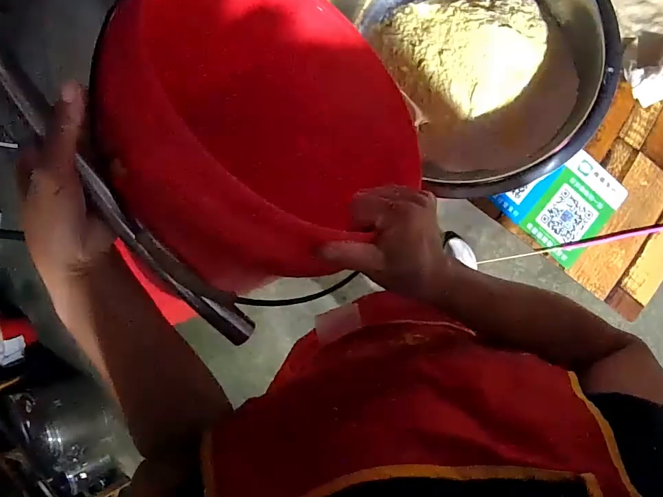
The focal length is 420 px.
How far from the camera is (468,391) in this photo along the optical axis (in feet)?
0.775

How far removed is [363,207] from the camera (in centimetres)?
30.3

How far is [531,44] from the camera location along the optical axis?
45.4cm

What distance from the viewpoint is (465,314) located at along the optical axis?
324mm

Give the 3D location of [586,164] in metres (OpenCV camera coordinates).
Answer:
(0.355, -0.111, 0.501)

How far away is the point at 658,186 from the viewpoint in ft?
1.518

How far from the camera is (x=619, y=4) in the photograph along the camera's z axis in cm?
43.8

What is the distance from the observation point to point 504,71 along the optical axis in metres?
0.467

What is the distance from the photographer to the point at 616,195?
0.486 m

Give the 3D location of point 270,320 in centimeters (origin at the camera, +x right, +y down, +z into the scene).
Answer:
(-23.5, 27.5, 158.6)

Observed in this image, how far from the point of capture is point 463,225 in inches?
50.64

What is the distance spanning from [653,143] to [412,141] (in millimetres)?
385

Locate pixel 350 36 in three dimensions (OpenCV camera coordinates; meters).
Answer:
(0.017, -0.228, 0.414)
